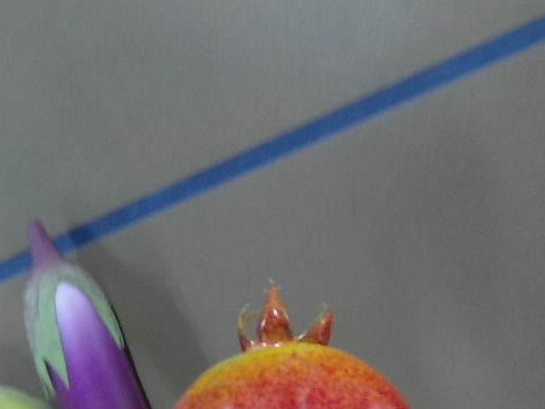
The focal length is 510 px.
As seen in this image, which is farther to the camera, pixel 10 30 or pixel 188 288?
pixel 10 30

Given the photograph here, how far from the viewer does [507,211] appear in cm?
22.7

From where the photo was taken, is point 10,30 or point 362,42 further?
point 10,30

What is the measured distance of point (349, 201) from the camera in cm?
23.7

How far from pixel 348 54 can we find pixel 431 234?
9.1cm

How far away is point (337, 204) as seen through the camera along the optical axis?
238mm

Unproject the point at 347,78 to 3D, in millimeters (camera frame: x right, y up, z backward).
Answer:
(35, 58, -240)

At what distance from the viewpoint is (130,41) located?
25.8 centimetres

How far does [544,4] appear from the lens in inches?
8.99

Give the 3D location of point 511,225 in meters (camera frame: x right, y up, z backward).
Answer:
(0.104, -0.009, -0.226)

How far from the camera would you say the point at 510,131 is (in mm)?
228

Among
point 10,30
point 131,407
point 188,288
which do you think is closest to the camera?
point 131,407

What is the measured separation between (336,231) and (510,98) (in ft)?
0.312

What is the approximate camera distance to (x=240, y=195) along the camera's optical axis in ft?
0.806

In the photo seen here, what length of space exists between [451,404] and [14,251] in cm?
22.7

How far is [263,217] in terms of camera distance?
0.798ft

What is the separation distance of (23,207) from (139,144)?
0.071 m

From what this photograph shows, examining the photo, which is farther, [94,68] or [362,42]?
[94,68]

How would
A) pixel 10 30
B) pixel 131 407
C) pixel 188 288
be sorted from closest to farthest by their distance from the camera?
pixel 131 407, pixel 188 288, pixel 10 30

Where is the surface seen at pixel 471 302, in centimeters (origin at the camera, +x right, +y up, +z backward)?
(8.7, -4.3, -22.7)

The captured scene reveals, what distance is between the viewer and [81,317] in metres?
0.223

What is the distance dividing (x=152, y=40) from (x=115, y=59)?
0.070 ft

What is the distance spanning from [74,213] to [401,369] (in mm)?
176
